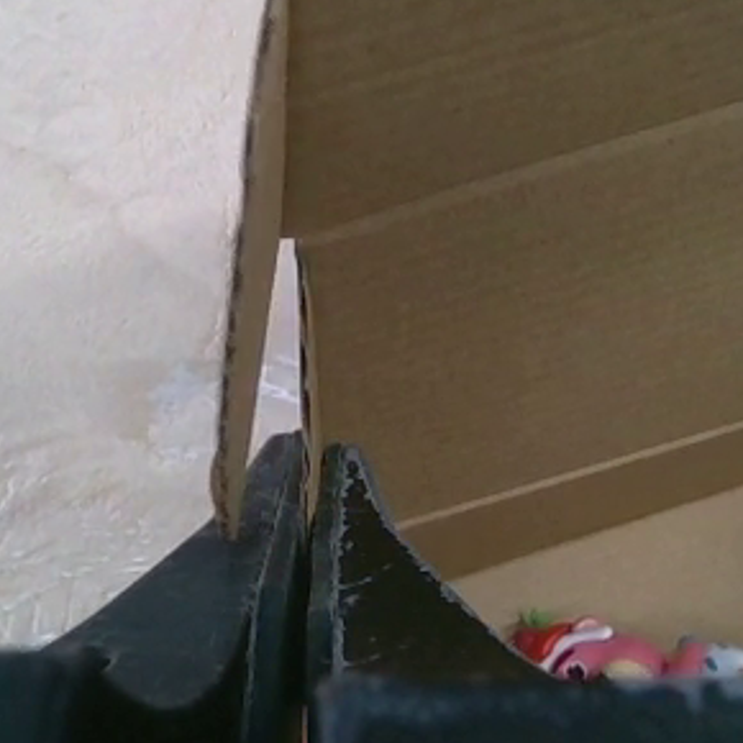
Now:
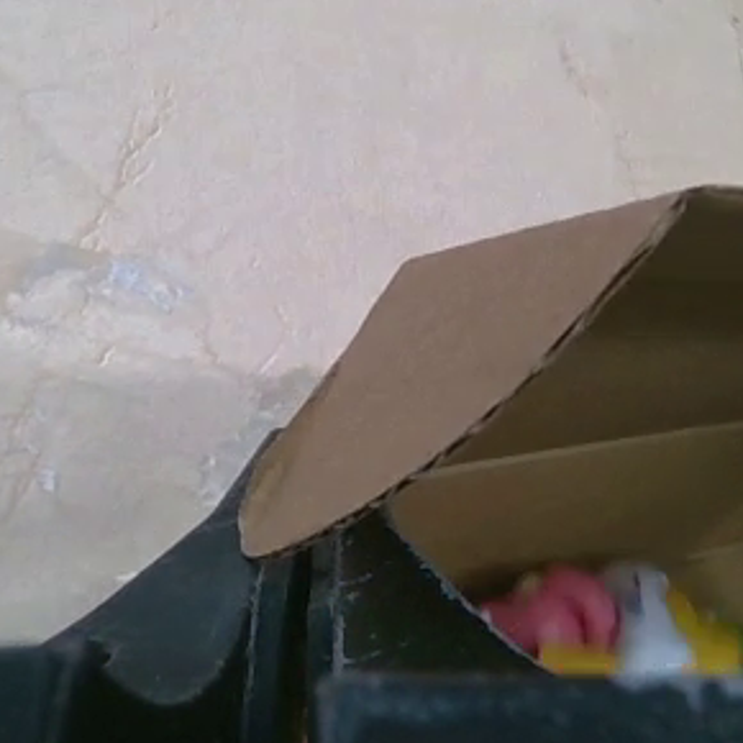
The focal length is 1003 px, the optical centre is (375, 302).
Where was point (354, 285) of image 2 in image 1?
hidden
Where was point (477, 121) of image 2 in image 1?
hidden
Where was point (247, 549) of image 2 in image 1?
on the gripper
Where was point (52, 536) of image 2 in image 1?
hidden
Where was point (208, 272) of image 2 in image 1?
hidden
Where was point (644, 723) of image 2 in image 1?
on the gripper
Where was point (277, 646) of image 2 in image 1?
on the gripper
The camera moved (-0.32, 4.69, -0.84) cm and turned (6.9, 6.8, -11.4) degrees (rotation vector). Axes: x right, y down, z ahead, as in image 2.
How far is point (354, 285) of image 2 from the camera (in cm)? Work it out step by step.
Same point in image 1: hidden, so can't triangulate
Estimated depth: about 28.2 cm
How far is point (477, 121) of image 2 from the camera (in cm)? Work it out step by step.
Same point in image 1: hidden, so can't triangulate
Estimated depth: about 33.4 cm
